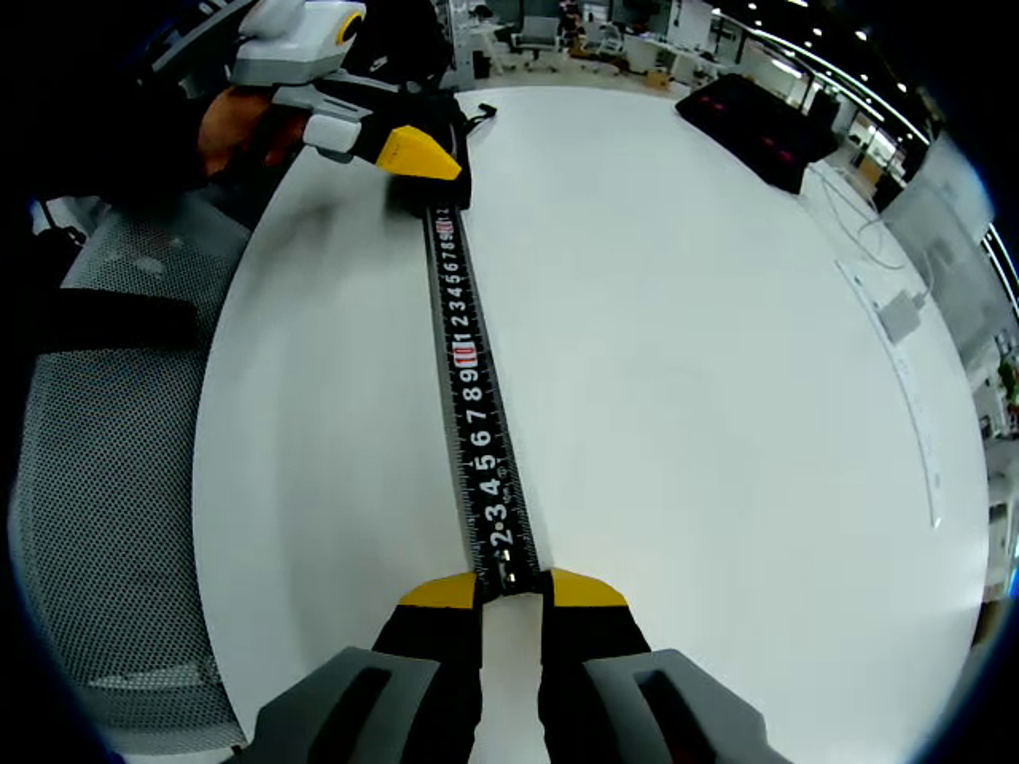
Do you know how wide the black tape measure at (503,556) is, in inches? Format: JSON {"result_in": 0.8}
